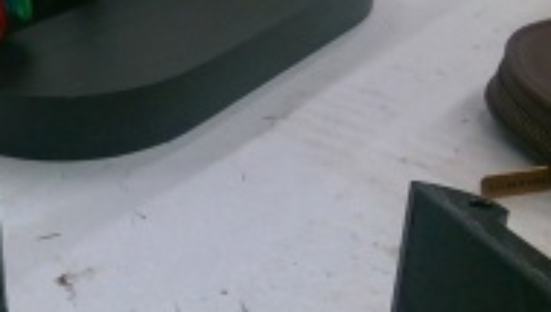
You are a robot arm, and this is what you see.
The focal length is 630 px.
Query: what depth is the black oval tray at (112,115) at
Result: 0.241m.
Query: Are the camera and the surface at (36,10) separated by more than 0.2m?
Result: Yes.
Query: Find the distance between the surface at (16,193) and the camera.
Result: 0.225m.
